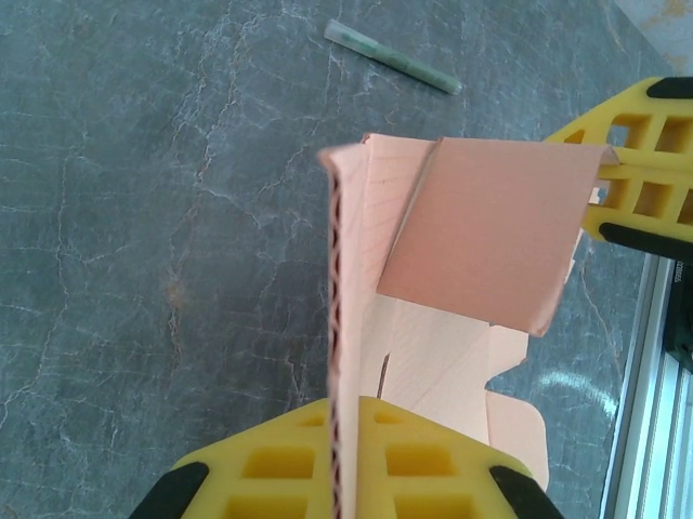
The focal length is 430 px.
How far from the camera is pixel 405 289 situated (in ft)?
0.359

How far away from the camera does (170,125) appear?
0.242 m

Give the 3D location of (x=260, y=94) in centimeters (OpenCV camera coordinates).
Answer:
(-5.2, -10.6, 27.2)

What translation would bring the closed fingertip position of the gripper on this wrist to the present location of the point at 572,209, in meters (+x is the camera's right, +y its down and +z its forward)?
(0.057, -0.048, 0.012)

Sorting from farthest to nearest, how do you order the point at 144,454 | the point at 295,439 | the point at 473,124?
the point at 473,124 > the point at 144,454 > the point at 295,439

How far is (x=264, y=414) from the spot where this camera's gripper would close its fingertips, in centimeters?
15.5

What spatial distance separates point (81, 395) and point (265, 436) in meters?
0.170

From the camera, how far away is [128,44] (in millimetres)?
241

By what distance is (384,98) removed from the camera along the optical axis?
0.317 meters

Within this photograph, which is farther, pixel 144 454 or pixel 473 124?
pixel 473 124

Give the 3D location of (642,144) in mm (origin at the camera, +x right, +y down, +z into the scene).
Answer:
(91, -35, 127)

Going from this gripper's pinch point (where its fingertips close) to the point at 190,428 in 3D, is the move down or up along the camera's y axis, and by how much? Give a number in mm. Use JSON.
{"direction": "down", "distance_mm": 51}

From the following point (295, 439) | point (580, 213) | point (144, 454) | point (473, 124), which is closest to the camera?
point (295, 439)

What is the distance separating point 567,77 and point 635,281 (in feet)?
0.711

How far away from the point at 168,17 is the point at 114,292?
0.552 ft

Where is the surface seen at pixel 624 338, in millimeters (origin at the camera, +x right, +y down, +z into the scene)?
(259, 72, 386)

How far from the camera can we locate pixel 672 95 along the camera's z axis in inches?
4.78

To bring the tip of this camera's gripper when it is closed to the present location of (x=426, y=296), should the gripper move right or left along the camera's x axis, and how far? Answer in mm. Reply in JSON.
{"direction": "right", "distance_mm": 20}

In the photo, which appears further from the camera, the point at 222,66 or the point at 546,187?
the point at 222,66

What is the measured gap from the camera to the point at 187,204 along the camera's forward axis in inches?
9.36

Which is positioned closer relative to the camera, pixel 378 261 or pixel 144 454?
pixel 378 261

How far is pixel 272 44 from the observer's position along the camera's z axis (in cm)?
28.3

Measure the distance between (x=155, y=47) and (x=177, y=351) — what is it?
0.177 metres

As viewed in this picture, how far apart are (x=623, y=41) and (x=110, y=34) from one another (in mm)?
547

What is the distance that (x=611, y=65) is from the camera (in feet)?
1.560

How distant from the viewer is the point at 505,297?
10.1cm

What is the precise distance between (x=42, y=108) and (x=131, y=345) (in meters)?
0.129
